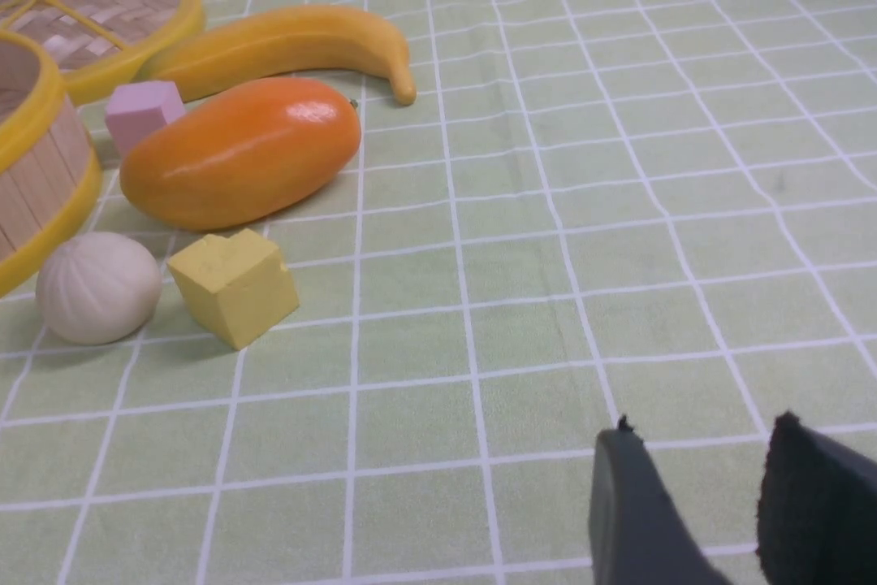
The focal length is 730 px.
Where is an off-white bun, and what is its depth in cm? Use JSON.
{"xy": [98, 283], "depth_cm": 30.3}
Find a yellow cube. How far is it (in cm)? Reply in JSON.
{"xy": [235, 283], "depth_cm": 29.2}
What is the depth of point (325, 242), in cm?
35.7
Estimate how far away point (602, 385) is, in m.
0.275
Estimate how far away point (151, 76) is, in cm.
47.5
